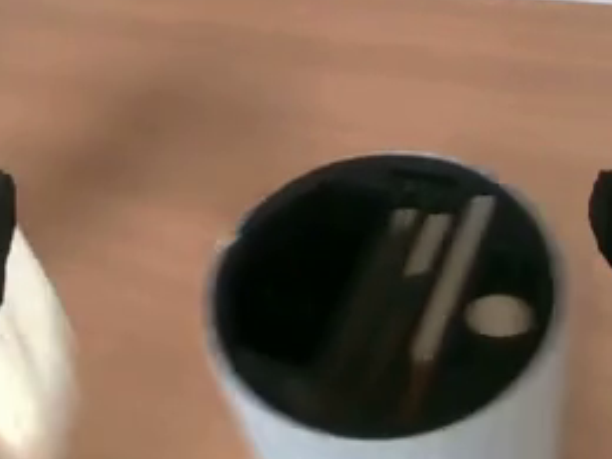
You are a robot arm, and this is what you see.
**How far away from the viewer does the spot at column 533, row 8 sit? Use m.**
0.729

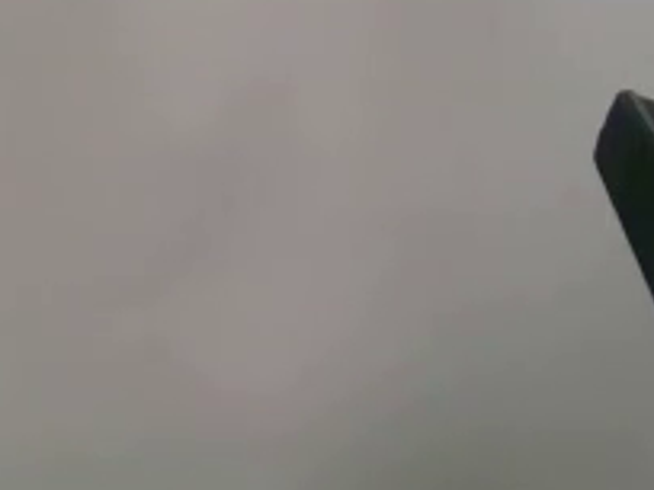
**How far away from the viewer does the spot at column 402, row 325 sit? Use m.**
0.372

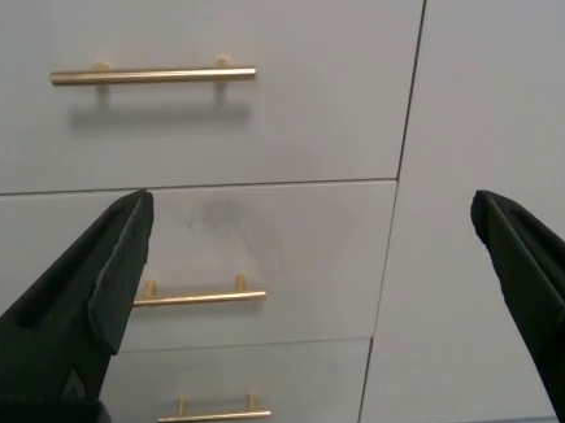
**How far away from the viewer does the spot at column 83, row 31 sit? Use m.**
0.299

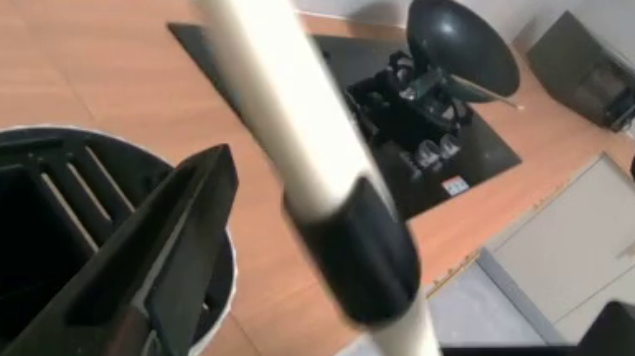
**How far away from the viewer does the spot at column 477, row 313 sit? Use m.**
1.949

